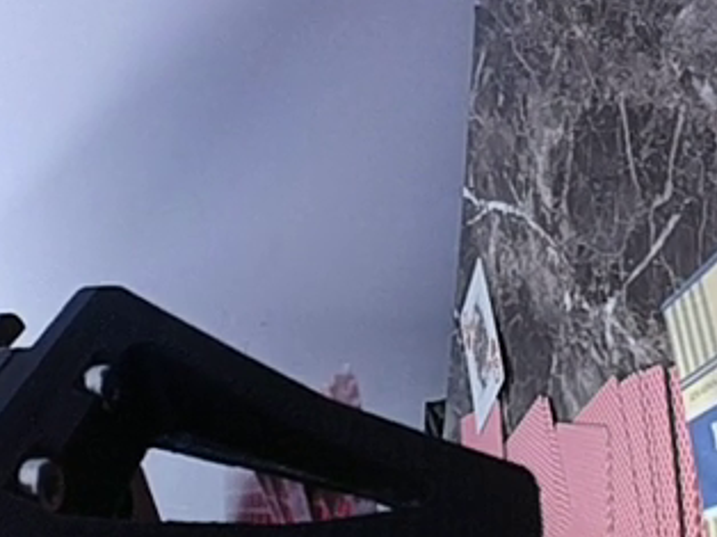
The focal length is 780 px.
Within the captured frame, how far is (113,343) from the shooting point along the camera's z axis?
11.5 cm

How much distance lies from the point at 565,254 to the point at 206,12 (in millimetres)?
292

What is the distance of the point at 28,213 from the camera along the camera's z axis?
53.6cm

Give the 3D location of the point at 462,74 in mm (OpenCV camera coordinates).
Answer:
(70, -131, 516)

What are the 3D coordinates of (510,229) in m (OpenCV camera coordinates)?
(0.080, -0.021, 0.407)

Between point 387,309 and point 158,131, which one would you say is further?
point 387,309

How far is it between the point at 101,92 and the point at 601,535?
414 mm

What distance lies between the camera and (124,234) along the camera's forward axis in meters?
0.549

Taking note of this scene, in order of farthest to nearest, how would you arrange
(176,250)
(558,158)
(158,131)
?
(176,250) > (158,131) > (558,158)

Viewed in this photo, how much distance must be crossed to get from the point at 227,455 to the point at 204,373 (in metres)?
0.014

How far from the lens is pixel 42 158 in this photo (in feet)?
1.703

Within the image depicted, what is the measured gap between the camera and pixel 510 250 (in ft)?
1.335

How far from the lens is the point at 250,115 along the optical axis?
51.9 cm

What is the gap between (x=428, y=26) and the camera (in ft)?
1.643

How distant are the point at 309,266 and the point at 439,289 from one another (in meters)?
0.099

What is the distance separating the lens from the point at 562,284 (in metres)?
0.332

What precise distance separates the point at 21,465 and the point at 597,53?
0.263m

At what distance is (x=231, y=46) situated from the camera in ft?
1.632

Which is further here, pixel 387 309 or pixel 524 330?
pixel 387 309

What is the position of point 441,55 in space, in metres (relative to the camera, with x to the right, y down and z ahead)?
(0.055, -0.142, 0.510)

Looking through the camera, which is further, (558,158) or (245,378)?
(558,158)

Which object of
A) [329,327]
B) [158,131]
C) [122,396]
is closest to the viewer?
[122,396]

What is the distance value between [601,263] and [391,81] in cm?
26.3
